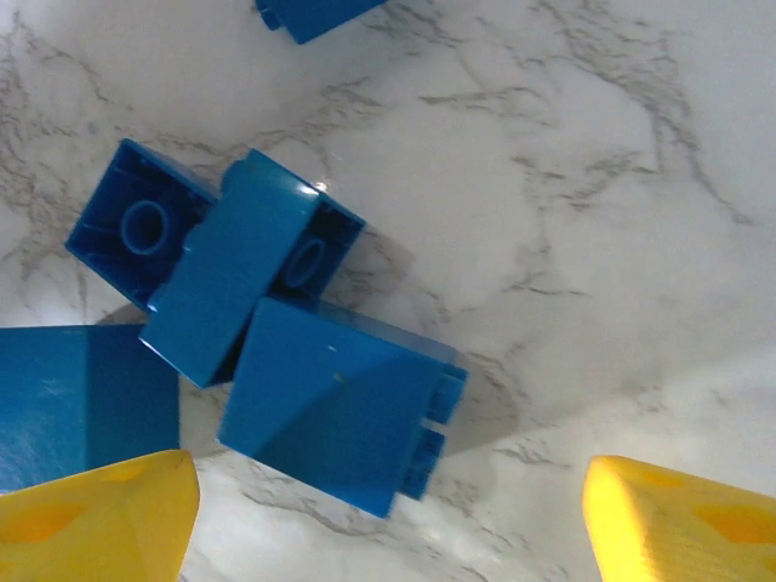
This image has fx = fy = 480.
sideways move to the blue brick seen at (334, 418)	0.011 meters left.
